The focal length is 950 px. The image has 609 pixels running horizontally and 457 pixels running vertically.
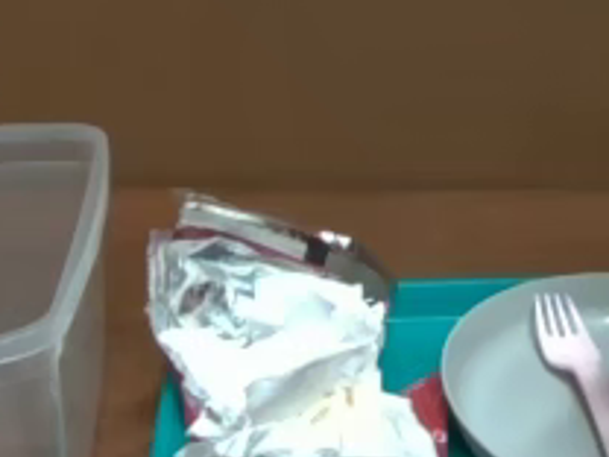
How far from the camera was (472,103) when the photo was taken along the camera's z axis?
605 mm

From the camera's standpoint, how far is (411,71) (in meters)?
0.599

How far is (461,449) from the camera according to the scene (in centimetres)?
37.1

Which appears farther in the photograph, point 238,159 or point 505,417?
point 238,159

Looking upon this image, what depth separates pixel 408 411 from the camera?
350 mm

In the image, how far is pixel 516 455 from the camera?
14.45 inches

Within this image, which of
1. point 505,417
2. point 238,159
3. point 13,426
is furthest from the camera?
point 238,159

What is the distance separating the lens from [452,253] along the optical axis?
53.8 cm

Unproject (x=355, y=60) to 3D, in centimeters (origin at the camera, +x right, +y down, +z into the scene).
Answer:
(3.3, -10.3, 59.8)

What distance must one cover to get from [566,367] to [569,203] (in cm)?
20.7

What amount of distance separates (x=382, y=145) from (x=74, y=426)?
34.3 cm

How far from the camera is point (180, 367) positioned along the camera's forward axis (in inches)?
14.94

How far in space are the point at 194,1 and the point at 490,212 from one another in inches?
8.62

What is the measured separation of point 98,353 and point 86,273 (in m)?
0.084

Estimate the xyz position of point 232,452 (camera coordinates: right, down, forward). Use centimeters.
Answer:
(-2.3, 7.3, 30.8)

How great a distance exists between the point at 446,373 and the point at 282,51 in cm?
27.9

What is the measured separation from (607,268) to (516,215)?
0.079 metres

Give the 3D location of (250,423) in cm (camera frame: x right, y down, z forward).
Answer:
(-1.8, 6.8, 33.0)

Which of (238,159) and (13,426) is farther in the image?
(238,159)

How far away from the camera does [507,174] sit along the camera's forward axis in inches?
24.50

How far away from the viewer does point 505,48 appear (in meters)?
0.590

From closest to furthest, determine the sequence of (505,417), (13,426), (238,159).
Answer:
(13,426), (505,417), (238,159)
